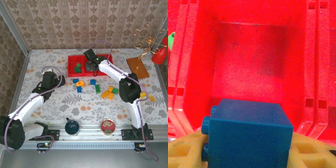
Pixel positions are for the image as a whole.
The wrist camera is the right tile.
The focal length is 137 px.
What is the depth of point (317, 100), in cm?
11.2
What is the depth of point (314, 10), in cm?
12.3
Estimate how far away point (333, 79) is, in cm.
18.7
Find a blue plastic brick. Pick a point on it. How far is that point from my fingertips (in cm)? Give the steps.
Where the fingertips would meet: pixel (242, 136), depth: about 9.3 cm
Blue plastic brick: pixel (247, 134), depth: about 6.2 cm
Forward = object depth - fingertip depth = 6.2 - 9.3 = -3.1 cm
Right of the fingertips: about 0.2 cm
Down from the fingertips: about -1.2 cm
Straight-line distance = sqrt(forward^2 + right^2 + down^2) = sqrt((-3.1)^2 + 0.2^2 + (-1.2)^2) = 3.3 cm
